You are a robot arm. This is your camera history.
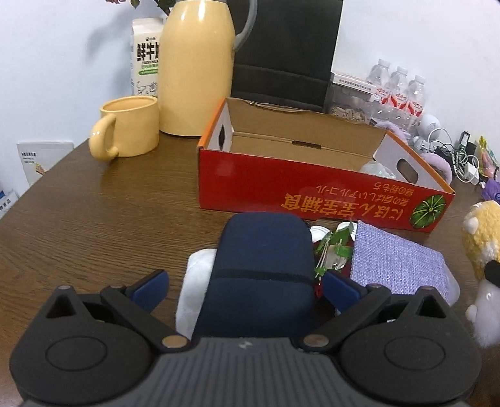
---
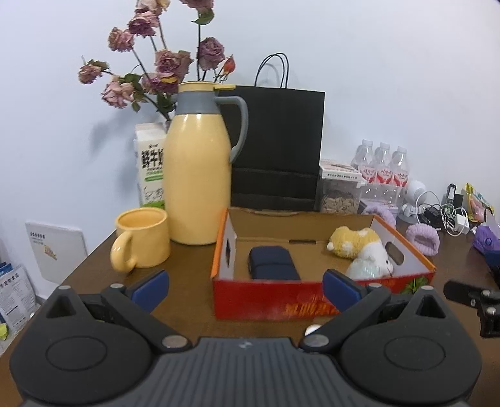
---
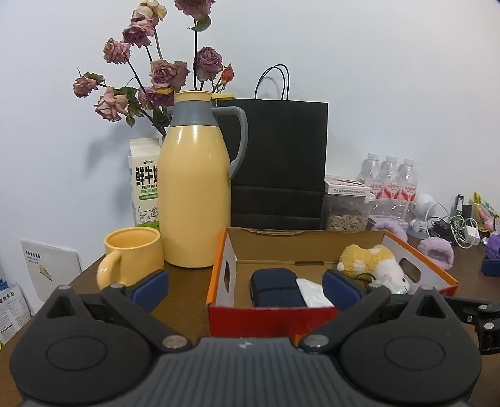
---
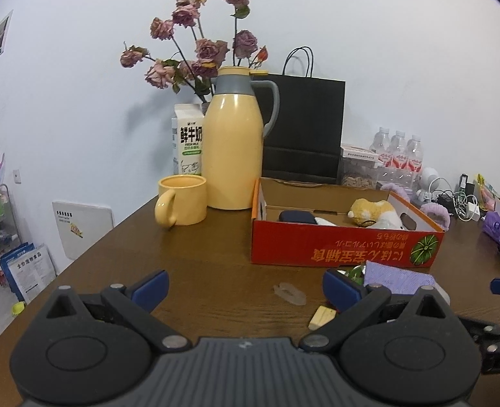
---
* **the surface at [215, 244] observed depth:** 0.39 metres
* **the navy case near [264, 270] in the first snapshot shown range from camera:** 0.15 metres
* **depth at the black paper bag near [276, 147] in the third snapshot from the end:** 0.56 metres
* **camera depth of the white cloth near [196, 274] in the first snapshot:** 0.18 metres
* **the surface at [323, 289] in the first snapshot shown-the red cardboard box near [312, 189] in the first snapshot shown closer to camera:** The surface at [323, 289] in the first snapshot shown
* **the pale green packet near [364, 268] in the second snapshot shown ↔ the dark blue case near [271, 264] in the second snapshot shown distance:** 0.14 metres
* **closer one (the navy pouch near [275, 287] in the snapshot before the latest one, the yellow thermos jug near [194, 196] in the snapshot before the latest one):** The navy pouch
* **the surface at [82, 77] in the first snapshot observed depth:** 0.57 metres
